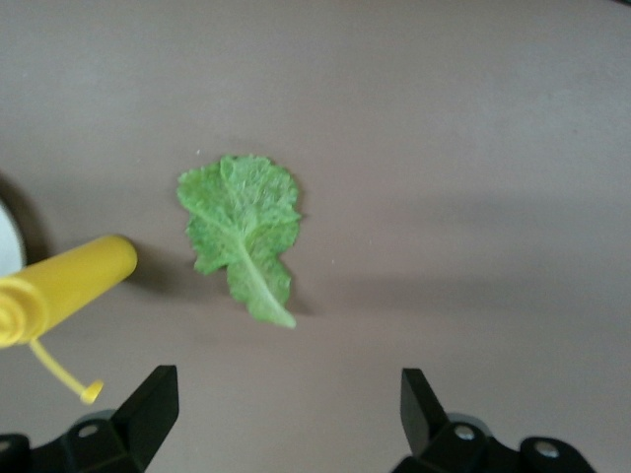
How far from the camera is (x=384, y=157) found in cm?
36.3

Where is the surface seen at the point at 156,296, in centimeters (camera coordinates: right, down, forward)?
(-17.1, 6.1, 40.2)

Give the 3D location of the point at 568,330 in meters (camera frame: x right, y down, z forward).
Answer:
(0.269, 0.099, 0.405)

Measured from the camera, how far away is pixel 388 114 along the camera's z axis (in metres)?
0.354

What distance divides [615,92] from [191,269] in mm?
439

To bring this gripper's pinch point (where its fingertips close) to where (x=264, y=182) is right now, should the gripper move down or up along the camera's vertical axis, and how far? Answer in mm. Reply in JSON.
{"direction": "up", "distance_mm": 111}

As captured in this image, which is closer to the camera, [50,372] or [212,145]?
[212,145]

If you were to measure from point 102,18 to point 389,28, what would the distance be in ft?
0.840

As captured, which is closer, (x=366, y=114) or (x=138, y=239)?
(x=366, y=114)

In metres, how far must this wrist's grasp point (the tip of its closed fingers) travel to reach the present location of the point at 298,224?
0.226

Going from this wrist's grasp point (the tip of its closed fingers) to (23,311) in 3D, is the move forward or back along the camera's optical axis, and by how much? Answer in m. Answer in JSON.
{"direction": "forward", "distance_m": 0.081}

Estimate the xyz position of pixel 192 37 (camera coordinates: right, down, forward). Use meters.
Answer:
(-0.112, -0.179, 0.339)

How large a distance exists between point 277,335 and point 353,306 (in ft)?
0.288

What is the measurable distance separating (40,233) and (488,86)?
1.512 feet

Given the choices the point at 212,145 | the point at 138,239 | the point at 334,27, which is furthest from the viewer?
the point at 138,239

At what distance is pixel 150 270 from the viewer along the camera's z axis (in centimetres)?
39.5

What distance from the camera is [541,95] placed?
34.8cm

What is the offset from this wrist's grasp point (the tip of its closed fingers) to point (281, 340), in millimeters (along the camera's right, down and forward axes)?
(-29, 51, 249)

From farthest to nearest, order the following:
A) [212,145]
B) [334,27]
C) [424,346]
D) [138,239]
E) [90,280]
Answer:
[424,346]
[138,239]
[212,145]
[334,27]
[90,280]

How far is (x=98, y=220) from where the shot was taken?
1.253 ft

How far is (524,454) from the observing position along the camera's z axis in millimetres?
96

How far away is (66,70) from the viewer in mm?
347

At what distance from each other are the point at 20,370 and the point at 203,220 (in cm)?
28.8

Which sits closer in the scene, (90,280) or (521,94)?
(90,280)

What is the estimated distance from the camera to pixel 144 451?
12.0 cm

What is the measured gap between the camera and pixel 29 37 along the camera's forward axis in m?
0.341

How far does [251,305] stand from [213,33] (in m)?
0.253
